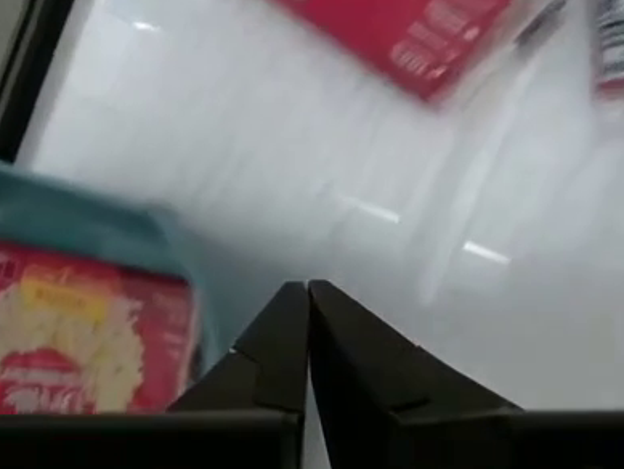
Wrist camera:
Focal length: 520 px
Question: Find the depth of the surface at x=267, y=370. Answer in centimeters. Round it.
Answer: 7 centimeters or so.

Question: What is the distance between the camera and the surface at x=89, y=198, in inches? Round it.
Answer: Around 10 inches.

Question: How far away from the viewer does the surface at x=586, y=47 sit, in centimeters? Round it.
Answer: The camera is 20 centimeters from the surface at x=586, y=47.

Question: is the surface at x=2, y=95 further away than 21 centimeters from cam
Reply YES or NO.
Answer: YES

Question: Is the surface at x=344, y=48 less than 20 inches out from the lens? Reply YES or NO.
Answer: YES

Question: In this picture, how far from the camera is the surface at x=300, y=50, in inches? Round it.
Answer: Roughly 9 inches from the viewpoint.

